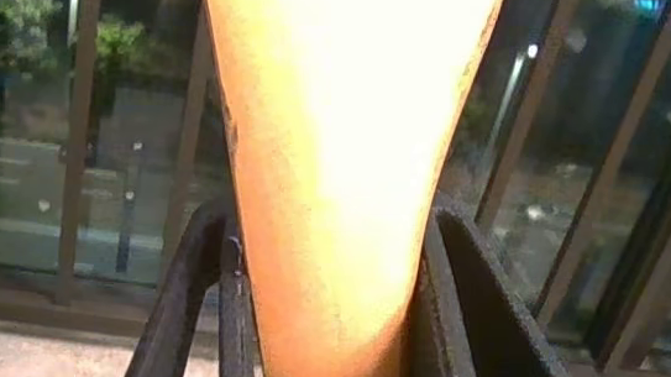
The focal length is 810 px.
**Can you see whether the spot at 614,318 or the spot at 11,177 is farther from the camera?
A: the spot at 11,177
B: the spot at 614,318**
B

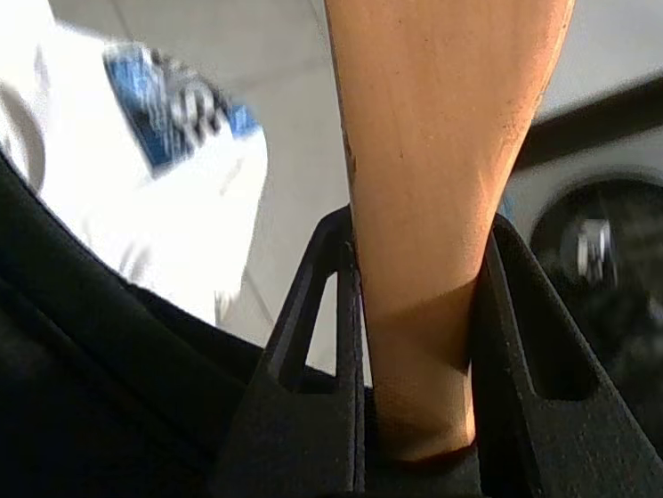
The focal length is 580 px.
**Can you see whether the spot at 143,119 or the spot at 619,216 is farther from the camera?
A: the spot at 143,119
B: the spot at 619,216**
B

